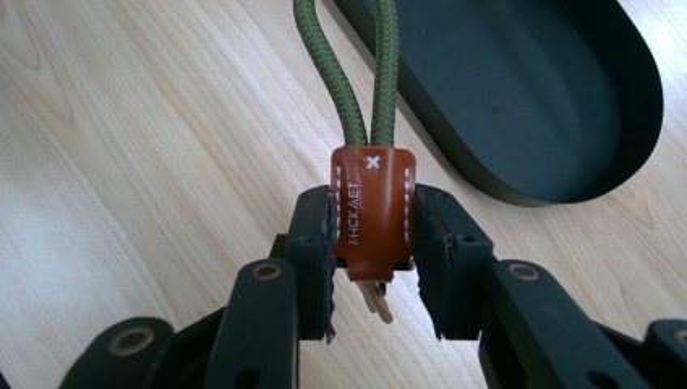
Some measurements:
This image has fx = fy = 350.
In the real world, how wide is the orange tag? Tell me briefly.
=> From the image, the width of the orange tag is estimated at 0.8in.
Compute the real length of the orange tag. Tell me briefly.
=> End to end, the orange tag spans about 1.4in.
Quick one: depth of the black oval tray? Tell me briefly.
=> In camera coordinates, the black oval tray has a depth of 10.0in.
